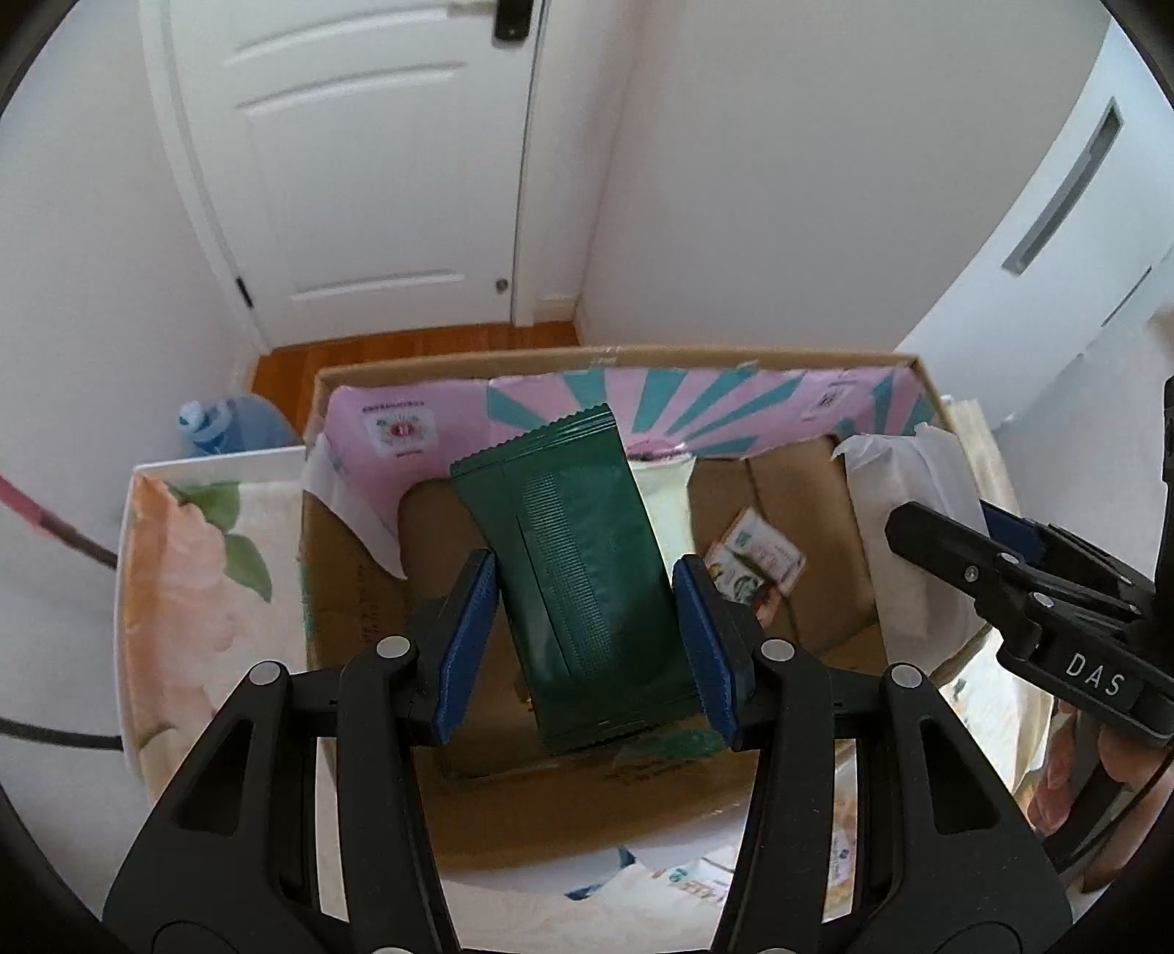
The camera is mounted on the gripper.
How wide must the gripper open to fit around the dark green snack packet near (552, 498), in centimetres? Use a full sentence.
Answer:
The physical width of the dark green snack packet near (552, 498) comes out to 4.4 cm.
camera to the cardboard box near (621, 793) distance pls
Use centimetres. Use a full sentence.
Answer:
Relative to the camera, the cardboard box near (621, 793) sits at a depth of 12.4 cm.
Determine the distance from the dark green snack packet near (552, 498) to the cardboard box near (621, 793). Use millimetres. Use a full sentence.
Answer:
The straight-line distance between the dark green snack packet near (552, 498) and the cardboard box near (621, 793) is 110 mm.
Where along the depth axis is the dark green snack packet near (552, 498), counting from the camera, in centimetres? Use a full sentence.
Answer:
Looking through the camera, the dark green snack packet near (552, 498) is about 12.5 cm away.
